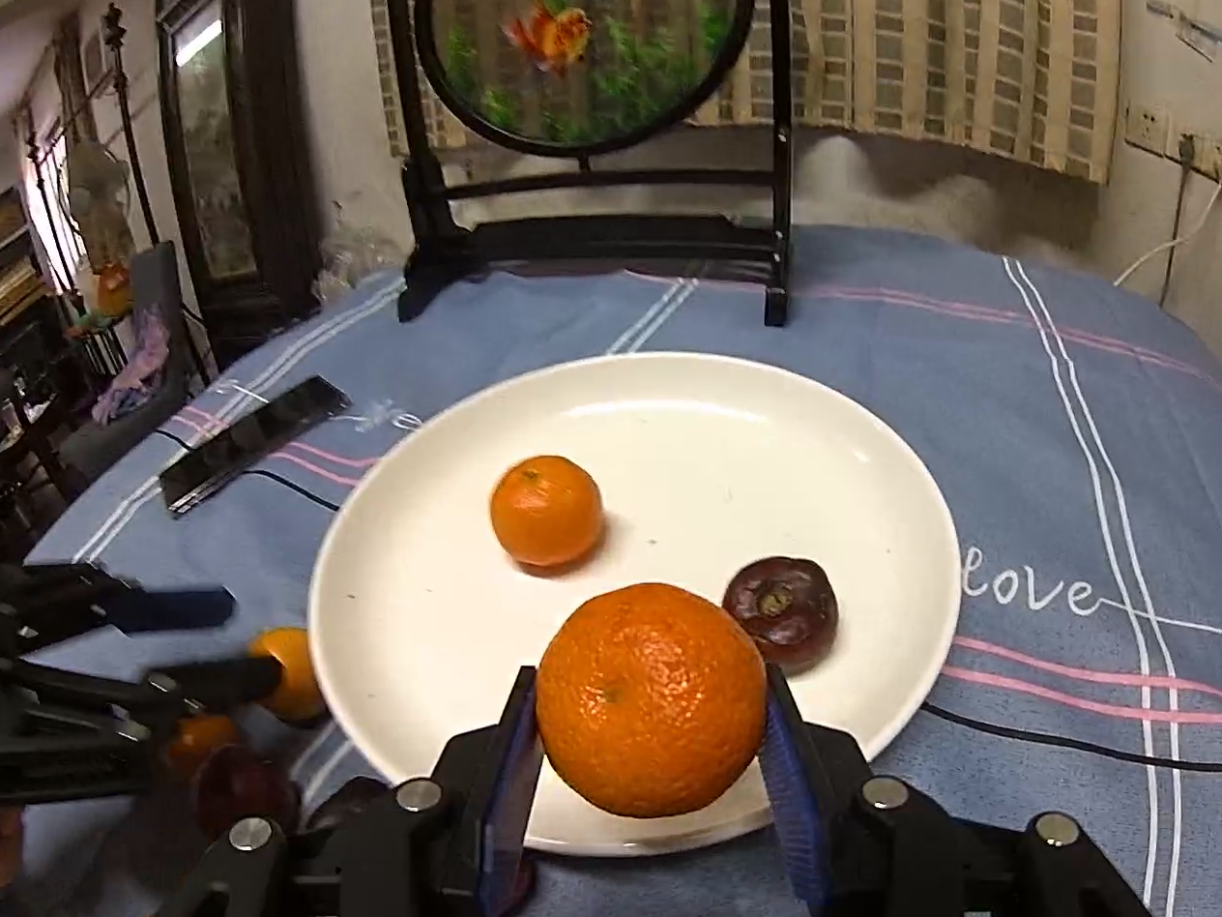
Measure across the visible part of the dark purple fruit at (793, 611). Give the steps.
Real size: about 4.2 cm
Endpoints: (752, 562), (828, 654)
Size in the image = sqrt((828 - 752)^2 + (654 - 562)^2) = 119 px
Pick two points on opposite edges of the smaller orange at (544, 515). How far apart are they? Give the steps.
Real size: about 4.5 cm
Endpoints: (498, 539), (598, 489)
Size in the image = sqrt((598 - 498)^2 + (539 - 489)^2) = 112 px
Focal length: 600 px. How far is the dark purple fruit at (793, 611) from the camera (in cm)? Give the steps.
Depth = focal length * real size / size in the image = 600 * 4.2 / 119 = 21.2 cm
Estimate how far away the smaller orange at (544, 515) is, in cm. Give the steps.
Depth = focal length * real size / size in the image = 600 * 4.5 / 112 = 24.1 cm
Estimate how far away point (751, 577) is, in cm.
20.6
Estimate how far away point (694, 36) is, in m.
0.34
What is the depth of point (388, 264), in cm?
133.0
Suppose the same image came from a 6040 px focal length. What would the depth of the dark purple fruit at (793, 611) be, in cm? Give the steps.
Depth = focal length * real size / size in the image = 6040 * 4.2 / 119 = 213.2 cm
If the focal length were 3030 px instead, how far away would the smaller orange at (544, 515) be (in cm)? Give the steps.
Depth = focal length * real size / size in the image = 3030 * 4.5 / 112 = 121.7 cm
